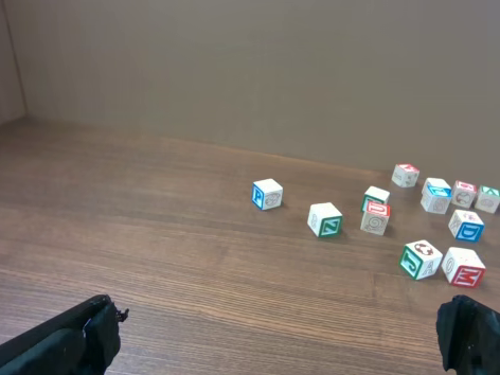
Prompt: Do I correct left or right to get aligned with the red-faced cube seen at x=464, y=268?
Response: Right

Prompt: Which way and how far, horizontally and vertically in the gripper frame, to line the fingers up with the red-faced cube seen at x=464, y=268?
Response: 0.196m to the right / 0.167m down

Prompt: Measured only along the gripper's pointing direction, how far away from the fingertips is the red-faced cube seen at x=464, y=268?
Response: 0.228m

